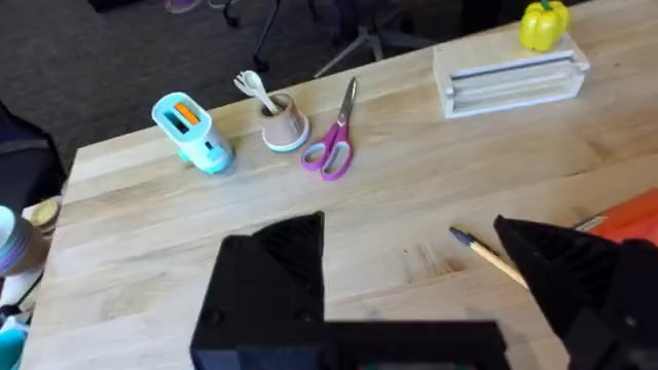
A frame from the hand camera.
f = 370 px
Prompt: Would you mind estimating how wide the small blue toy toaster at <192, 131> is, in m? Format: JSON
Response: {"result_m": 0.062}

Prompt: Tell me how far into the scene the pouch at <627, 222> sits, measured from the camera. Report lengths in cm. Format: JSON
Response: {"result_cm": 35.8}

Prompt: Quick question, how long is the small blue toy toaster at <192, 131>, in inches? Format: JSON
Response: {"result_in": 5.9}

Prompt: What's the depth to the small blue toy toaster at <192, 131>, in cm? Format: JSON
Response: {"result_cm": 54.1}

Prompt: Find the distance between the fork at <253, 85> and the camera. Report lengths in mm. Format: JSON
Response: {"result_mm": 550}

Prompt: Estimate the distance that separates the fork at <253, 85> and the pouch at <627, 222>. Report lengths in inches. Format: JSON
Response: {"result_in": 18.8}

